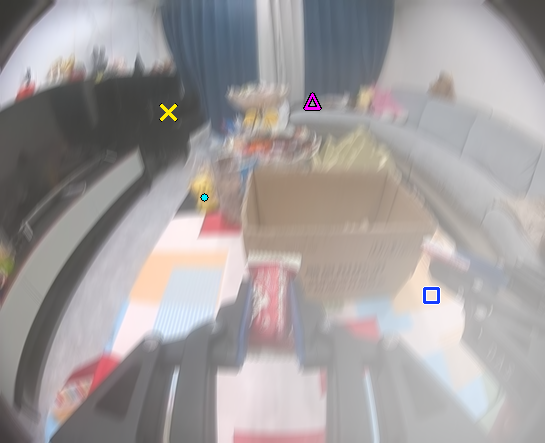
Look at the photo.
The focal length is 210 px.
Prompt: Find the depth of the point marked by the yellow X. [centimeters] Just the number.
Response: 151.2

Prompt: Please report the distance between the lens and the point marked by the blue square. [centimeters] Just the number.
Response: 27.7

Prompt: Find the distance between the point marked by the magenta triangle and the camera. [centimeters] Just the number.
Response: 185.5

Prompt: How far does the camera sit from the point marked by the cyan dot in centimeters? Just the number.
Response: 49.4

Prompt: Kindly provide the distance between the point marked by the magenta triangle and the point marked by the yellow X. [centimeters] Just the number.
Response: 143.6

